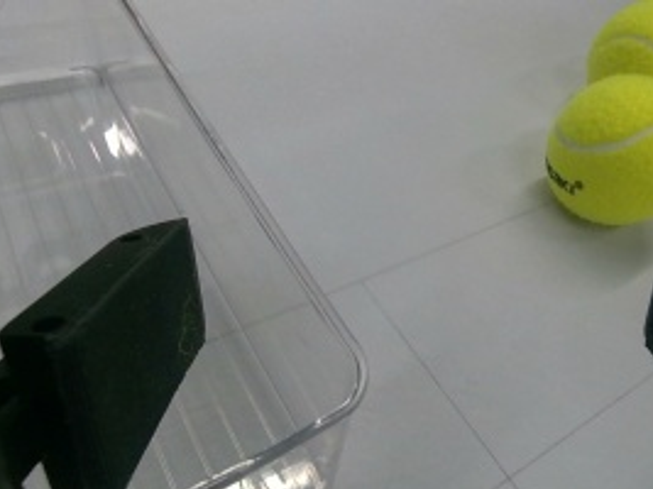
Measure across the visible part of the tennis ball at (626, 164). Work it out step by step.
Actual span: about 6.2 cm
Endpoints: (626, 74), (626, 223)
Apparent span = 223 - 74 = 149 px
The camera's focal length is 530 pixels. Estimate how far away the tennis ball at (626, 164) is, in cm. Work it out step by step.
Distance = focal length * actual span / apparent span = 530 * 6.2 / 149 = 22.1 cm
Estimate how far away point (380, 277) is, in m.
0.212
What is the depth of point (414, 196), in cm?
24.6
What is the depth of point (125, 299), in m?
0.074
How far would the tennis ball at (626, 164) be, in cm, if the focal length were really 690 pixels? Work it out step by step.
Distance = focal length * actual span / apparent span = 690 * 6.2 / 149 = 28.7 cm
